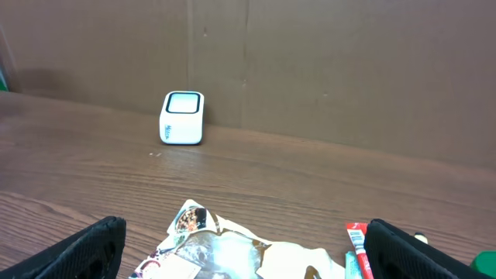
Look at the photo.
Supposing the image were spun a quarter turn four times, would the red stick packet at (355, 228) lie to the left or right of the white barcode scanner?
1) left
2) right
2)

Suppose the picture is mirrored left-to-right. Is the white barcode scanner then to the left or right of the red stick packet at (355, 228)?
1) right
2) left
1)

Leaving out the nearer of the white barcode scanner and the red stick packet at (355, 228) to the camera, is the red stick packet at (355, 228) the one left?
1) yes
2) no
2)

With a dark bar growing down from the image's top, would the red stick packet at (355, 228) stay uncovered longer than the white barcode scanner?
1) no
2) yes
2)

